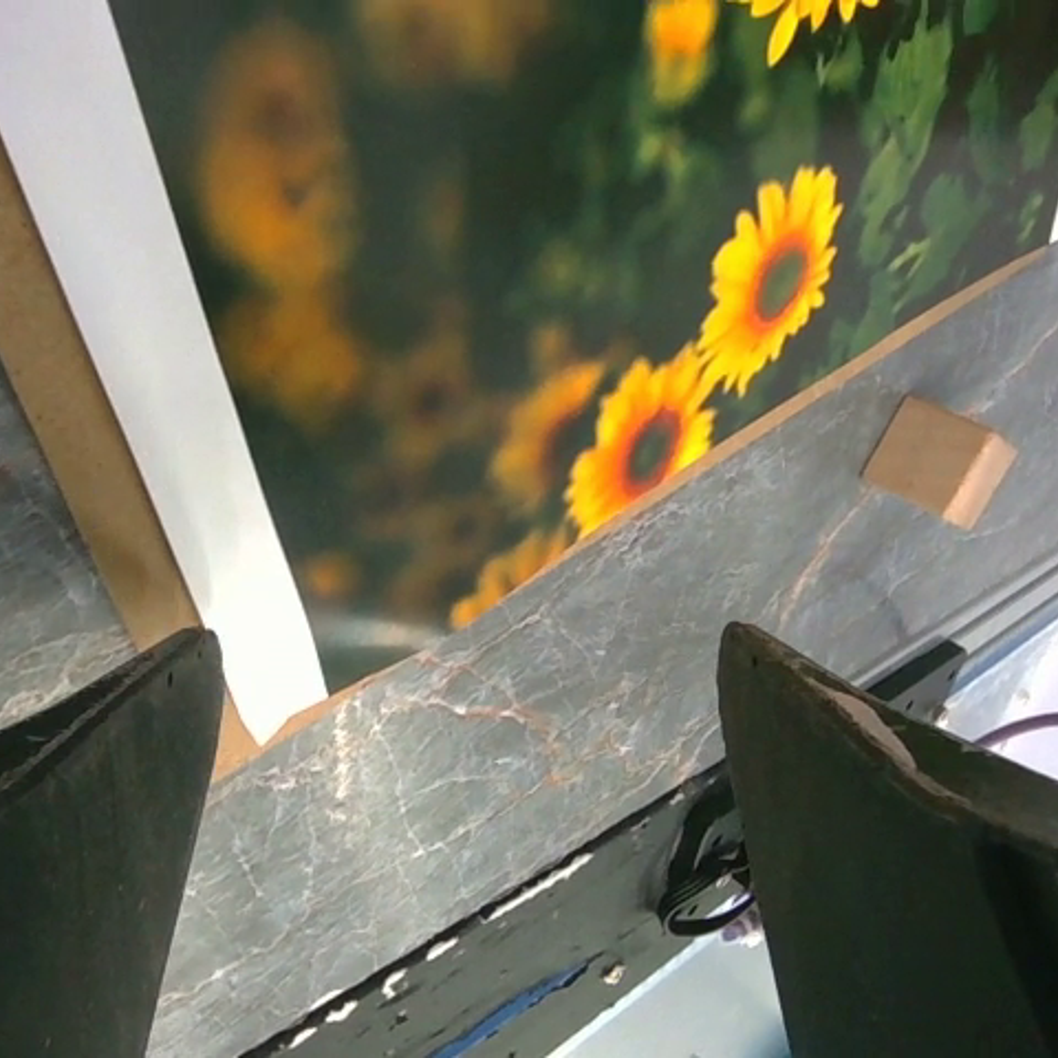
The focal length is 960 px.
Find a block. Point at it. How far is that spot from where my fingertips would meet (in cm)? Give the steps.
Where the fingertips would meet: at (465, 651), depth ≈ 14.9 cm
Block: at (940, 461), depth ≈ 29.0 cm
Ahead = object depth - fingertip depth = 29.0 - 14.9 = 14.1 cm
Right of the fingertips ≈ 14.3 cm
Down from the fingertips ≈ -4.0 cm
Straight-line distance = √(ahead² + right² + down²) = √(14.1² + 14.3² + (-4.0)²) = 20.5 cm
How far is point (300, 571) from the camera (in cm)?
16.7
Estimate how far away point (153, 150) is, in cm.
11.9
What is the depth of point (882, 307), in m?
0.256
